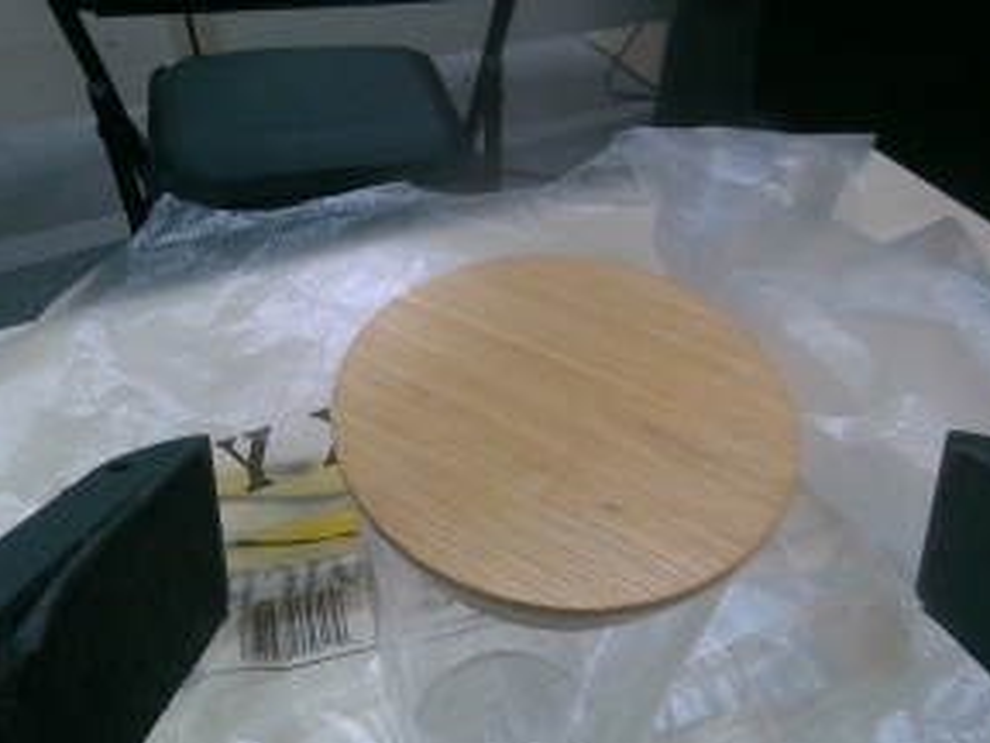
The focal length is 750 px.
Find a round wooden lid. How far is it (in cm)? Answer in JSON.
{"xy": [565, 421], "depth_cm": 10.7}
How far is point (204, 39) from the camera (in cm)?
125.1
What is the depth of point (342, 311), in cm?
23.2
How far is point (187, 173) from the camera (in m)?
0.851
